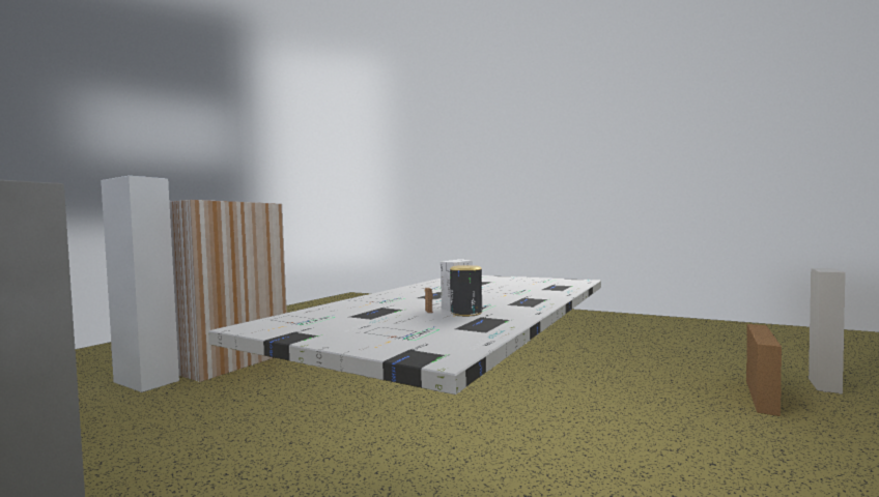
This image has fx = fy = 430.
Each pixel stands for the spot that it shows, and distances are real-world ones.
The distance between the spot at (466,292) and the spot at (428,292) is 10.0cm.
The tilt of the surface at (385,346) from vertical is 90°.
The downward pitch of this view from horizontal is 3°.
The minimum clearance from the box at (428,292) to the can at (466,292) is 4.3cm.
